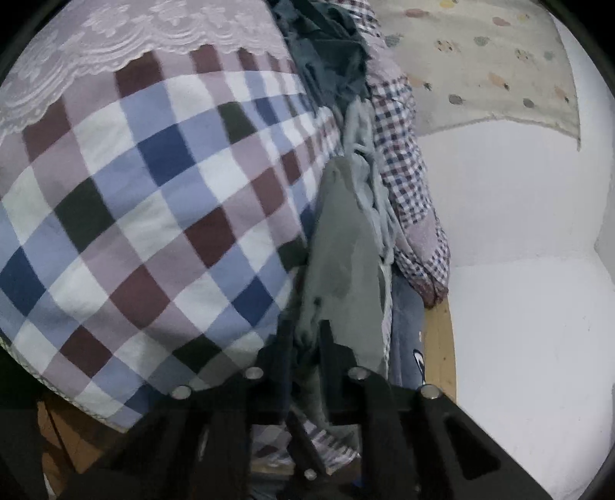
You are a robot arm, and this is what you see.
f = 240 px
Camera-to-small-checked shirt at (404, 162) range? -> 81.5 centimeters
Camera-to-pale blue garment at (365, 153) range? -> 47.0 centimeters
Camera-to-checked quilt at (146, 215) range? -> 8.7 centimeters
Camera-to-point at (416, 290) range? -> 128.6 centimeters
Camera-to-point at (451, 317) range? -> 131.0 centimeters
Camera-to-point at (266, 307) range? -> 15.4 centimeters
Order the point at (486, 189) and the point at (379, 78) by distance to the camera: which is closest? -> the point at (379, 78)
